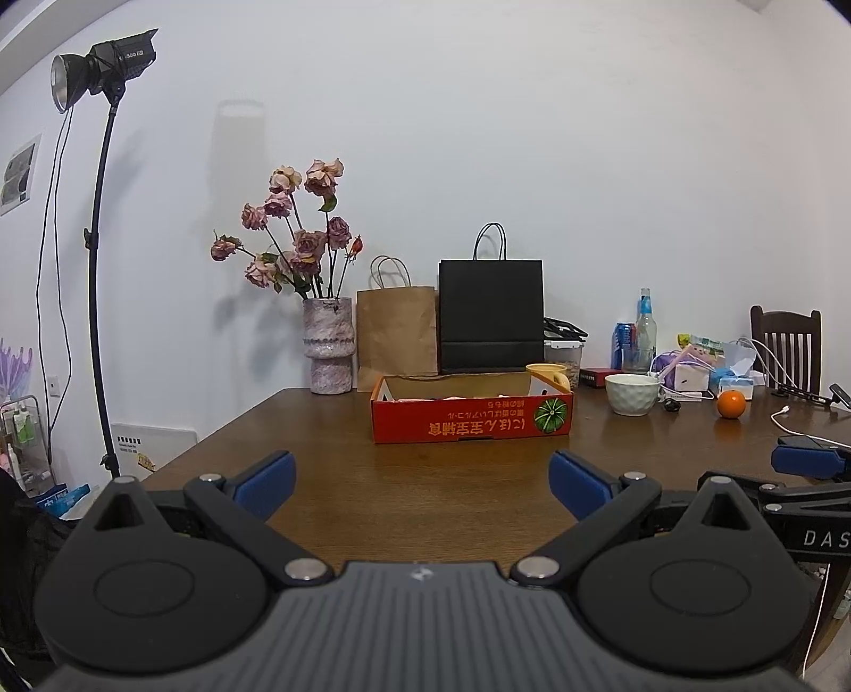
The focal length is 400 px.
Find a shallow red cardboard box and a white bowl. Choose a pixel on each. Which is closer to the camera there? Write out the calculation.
Shallow red cardboard box: pixel (412, 409), depth ≈ 60.9 cm
White bowl: pixel (633, 395), depth ≈ 68.5 cm
Compare the depths: 60.9 < 68.5
Answer: shallow red cardboard box
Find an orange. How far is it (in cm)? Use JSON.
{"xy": [731, 404], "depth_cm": 60.8}
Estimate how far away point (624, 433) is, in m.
0.61
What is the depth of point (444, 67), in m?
0.96
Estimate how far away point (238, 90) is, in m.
0.97
